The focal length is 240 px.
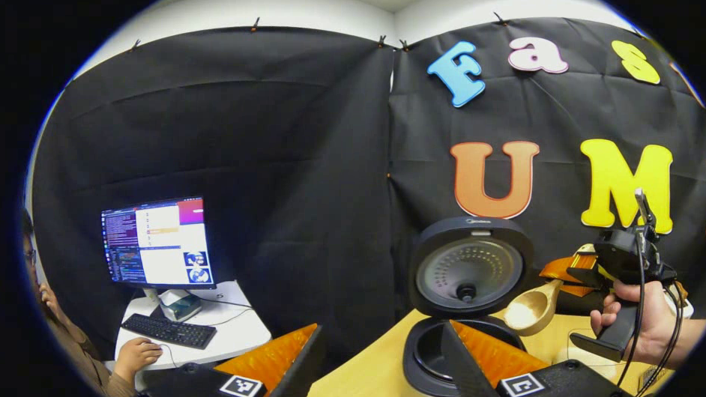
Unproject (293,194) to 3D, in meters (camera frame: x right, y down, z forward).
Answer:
(-0.223, -0.021, 0.869)

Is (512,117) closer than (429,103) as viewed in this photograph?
Yes

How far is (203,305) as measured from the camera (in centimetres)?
57.3

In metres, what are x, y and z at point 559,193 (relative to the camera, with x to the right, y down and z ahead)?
(0.574, -0.041, 0.484)

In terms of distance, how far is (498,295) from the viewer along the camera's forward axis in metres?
0.346

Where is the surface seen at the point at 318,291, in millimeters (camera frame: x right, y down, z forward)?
(-148, 418, 888)

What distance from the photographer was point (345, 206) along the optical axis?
922 millimetres

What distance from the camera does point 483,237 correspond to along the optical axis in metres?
0.305

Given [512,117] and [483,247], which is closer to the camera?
[483,247]

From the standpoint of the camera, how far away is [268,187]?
2.713ft

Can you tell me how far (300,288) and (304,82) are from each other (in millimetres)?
921

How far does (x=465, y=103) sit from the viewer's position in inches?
30.04

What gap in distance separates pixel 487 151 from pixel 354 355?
1.175 m

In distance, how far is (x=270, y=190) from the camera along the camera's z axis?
0.830 m

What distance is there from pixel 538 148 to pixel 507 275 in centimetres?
48.8

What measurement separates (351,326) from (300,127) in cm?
97.2

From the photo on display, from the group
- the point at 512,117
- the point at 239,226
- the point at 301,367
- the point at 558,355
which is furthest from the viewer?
the point at 239,226

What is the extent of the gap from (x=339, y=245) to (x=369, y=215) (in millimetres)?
184

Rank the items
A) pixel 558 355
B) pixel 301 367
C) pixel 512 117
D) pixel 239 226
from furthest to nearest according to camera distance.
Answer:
pixel 239 226 > pixel 512 117 > pixel 558 355 > pixel 301 367

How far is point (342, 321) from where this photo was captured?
912 millimetres

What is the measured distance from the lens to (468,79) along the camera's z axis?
0.729 metres

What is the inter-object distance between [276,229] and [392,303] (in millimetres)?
629

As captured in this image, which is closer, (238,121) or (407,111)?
(238,121)
